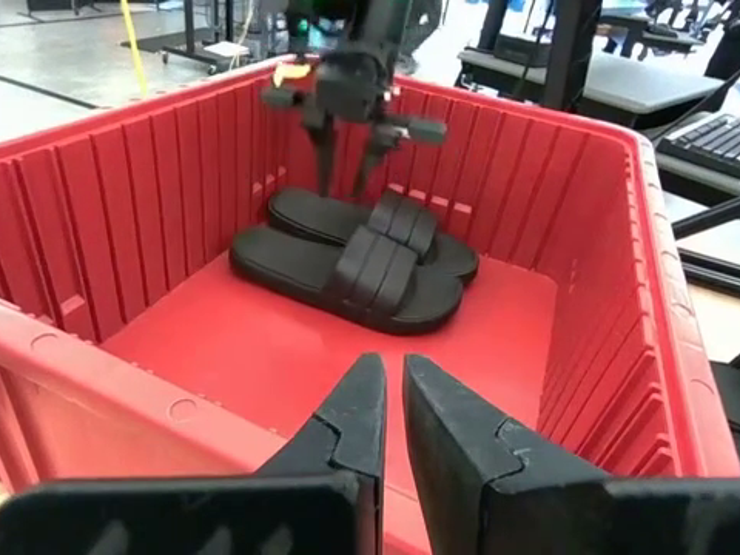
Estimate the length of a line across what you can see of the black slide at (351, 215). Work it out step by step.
True size ~ 26.7 cm
Endpoints: (274, 194), (470, 248)
Apparent size = sqrt((470 - 274)**2 + (248 - 194)**2) = 203 px
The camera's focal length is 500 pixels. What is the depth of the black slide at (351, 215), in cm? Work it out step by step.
Depth = focal length * true size / apparent size = 500 * 26.7 / 203 = 65.8 cm
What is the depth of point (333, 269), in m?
0.532
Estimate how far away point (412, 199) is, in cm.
67.4
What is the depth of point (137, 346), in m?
0.460
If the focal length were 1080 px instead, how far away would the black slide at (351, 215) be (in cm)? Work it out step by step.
Depth = focal length * true size / apparent size = 1080 * 26.7 / 203 = 142.0 cm
